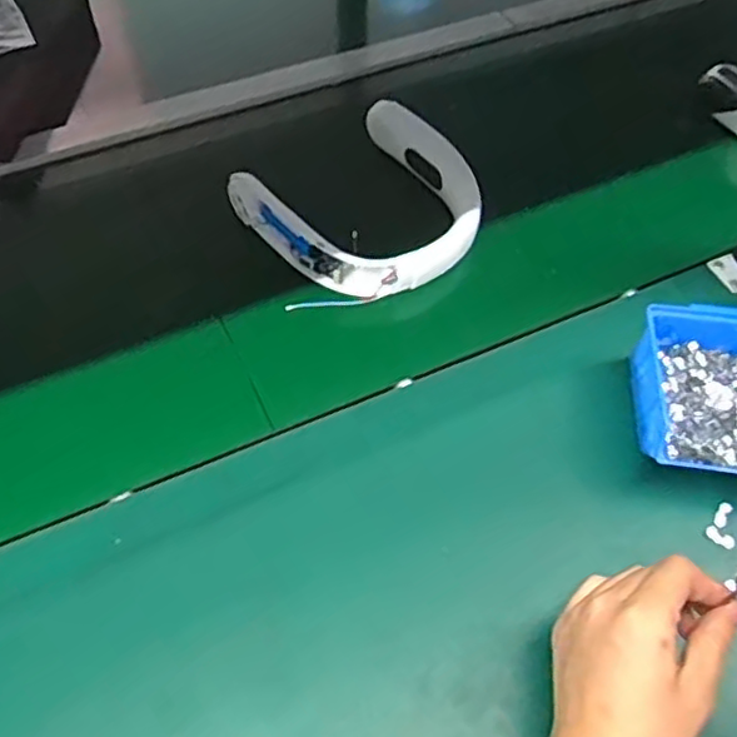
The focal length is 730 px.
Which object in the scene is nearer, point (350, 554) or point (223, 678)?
point (223, 678)

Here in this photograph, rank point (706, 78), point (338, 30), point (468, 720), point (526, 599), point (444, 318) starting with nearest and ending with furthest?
point (468, 720)
point (526, 599)
point (444, 318)
point (706, 78)
point (338, 30)

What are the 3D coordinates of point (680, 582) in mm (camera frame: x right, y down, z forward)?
(177, 122, 416)

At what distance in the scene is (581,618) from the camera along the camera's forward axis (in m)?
0.433

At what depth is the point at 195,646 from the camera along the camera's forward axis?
1.615 feet

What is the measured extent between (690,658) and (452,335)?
1.220 ft

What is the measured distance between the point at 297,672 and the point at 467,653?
0.118 meters

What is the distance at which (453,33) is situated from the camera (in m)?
0.978

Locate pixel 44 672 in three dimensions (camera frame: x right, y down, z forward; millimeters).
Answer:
(-228, 214, 504)

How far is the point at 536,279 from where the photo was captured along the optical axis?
2.411 feet

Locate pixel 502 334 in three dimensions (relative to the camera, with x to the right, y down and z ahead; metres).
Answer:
(0.131, -0.033, 0.722)

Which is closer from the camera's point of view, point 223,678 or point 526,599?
point 223,678

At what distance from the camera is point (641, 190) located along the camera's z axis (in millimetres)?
758

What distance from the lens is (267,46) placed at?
1.533m

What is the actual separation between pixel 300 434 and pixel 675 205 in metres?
0.459

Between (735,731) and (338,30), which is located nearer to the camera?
(735,731)

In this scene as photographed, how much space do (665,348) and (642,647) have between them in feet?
1.034

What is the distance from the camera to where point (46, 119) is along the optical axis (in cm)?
81.0

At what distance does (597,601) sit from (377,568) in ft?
0.546

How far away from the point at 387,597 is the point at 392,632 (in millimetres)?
25

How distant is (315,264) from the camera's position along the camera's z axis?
0.677 meters

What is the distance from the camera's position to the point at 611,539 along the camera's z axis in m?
0.560

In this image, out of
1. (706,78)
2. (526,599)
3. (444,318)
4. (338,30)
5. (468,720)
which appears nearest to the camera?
(468,720)
